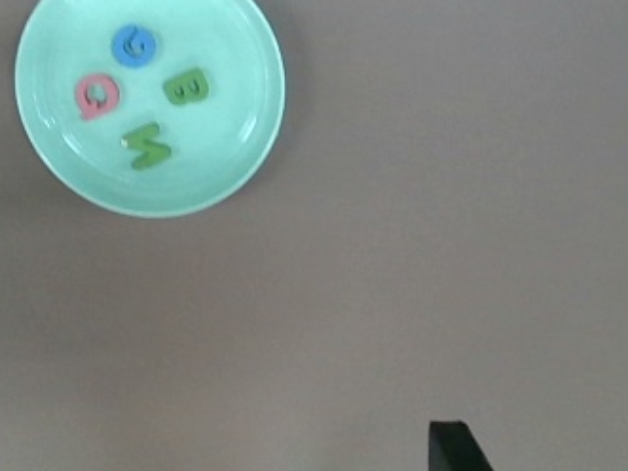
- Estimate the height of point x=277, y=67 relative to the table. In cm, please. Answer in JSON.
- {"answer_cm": 2.4}
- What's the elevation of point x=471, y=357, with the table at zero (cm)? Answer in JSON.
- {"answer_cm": 0.0}
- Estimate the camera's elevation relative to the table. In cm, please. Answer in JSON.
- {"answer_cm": 56.0}
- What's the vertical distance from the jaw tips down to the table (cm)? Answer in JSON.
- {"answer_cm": 42.1}
